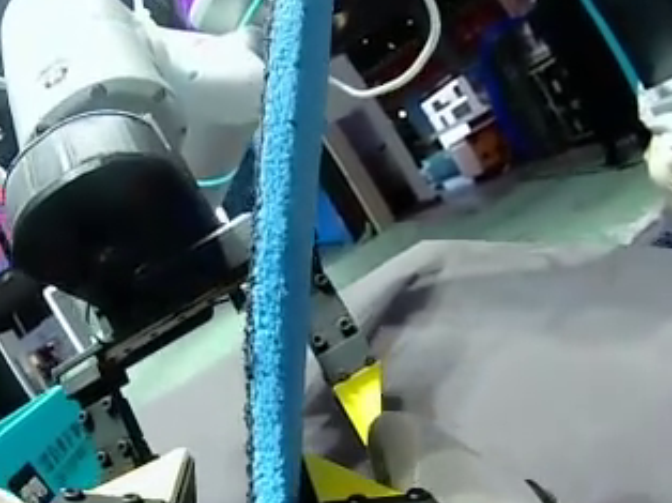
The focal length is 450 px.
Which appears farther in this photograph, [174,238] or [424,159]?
[424,159]

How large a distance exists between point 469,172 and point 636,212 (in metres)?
3.629

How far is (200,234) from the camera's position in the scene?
172 millimetres

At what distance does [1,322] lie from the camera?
4.797 m

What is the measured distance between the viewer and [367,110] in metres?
6.094

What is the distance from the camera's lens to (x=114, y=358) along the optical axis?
17.4cm

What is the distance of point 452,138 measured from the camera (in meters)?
5.856

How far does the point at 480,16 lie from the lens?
4.848 m

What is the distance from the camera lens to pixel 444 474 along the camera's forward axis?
9.8cm

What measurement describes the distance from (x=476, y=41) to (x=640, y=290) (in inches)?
226.06

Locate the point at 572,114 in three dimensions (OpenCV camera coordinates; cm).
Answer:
(258.3, -149.2, 426.2)

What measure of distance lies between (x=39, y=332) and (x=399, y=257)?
6.061 m

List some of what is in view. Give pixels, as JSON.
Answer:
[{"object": "insole", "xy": [279, 315]}]

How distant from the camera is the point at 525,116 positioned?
192.21 inches

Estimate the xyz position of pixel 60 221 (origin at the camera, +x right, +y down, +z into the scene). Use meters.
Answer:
(-0.086, -0.011, 0.125)

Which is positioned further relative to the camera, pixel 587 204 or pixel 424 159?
pixel 424 159

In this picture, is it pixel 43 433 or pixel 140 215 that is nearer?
pixel 140 215

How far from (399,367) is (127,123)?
0.347m
